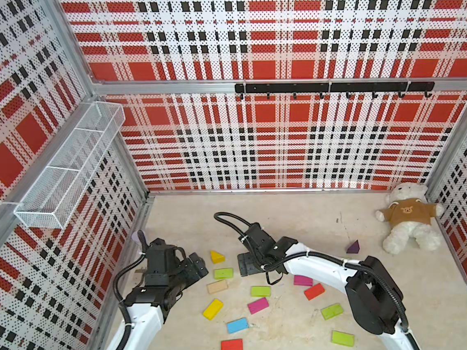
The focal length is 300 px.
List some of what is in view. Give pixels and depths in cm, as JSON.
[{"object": "yellow triangle block", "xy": [216, 258], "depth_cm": 102.4}, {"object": "magenta rectangular block", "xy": [255, 307], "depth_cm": 91.9}, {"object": "blue rectangular block", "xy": [240, 324], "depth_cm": 88.4}, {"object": "white teddy bear brown shirt", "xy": [410, 215], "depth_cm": 105.8}, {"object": "yellow rectangular block", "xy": [216, 306], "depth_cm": 91.6}, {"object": "purple triangle block", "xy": [354, 249], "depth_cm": 103.4}]
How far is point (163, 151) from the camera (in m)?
1.124
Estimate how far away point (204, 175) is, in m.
1.236
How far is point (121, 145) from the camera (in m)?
1.071
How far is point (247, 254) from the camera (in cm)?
86.9
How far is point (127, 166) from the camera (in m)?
1.129
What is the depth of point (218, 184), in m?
1.280
